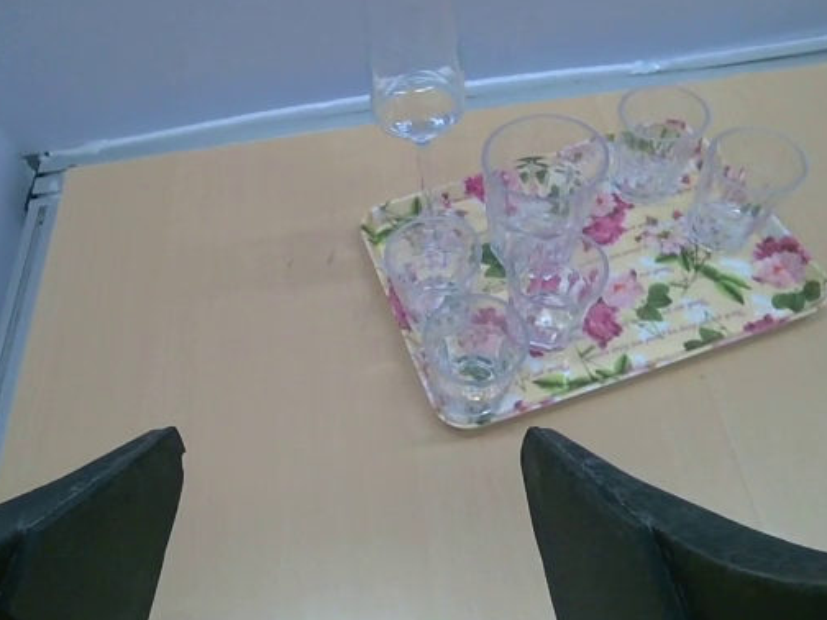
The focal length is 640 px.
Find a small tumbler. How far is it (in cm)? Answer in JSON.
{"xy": [476, 340], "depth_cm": 46.5}
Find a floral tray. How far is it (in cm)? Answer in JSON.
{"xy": [680, 302], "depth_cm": 46.4}
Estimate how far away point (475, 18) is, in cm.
56.9
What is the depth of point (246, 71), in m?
0.596
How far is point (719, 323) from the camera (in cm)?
45.3
